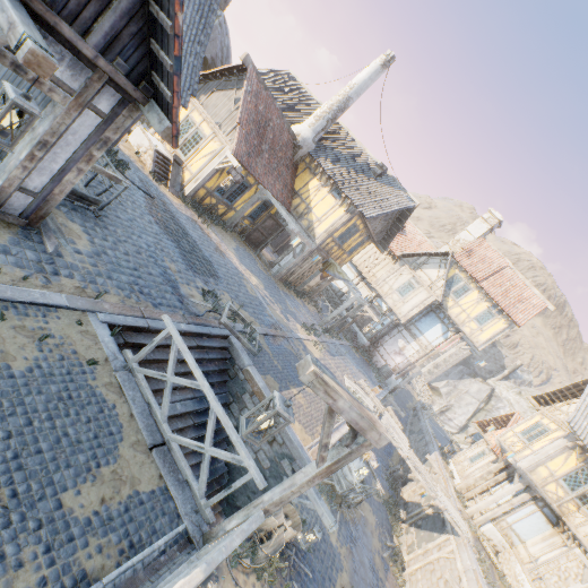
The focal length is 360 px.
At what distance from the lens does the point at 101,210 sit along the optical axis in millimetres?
8587

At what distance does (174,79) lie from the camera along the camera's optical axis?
4874 mm

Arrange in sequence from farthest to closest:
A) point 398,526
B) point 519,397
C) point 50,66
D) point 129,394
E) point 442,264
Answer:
point 519,397
point 442,264
point 398,526
point 129,394
point 50,66

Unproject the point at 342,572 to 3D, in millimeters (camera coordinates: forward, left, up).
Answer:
(12764, -1740, -10198)

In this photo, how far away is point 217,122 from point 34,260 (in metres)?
12.2

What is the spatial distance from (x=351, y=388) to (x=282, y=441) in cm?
847

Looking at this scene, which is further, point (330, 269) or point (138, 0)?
point (330, 269)

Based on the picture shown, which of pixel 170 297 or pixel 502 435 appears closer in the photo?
pixel 170 297

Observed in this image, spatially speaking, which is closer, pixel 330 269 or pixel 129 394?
pixel 129 394

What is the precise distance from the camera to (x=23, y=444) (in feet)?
12.4

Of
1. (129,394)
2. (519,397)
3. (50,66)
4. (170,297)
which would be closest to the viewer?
(50,66)

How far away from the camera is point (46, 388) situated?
446 centimetres

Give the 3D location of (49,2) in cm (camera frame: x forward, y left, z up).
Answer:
(406, 270, 319)

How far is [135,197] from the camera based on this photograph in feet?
37.6

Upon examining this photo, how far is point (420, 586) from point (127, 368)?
1700cm

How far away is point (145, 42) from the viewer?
496 centimetres

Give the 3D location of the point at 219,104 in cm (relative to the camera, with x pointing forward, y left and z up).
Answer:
(1601, 324, 815)

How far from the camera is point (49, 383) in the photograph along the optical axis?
4.53 meters

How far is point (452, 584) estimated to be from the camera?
1264 cm

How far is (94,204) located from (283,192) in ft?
42.1

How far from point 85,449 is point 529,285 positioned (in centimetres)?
3116

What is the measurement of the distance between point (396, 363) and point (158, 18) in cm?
2760

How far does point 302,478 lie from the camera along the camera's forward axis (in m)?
4.43
